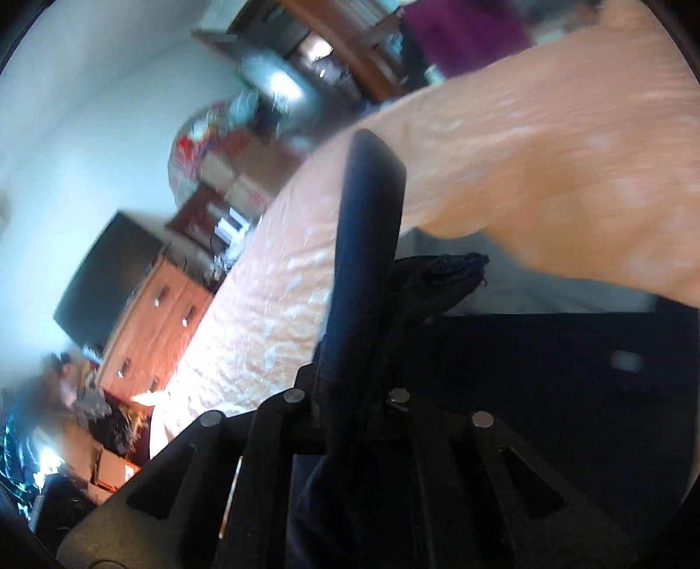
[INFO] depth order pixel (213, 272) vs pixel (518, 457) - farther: pixel (213, 272)
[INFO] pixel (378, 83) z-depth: 1.56 metres
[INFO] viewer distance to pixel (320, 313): 0.39 metres
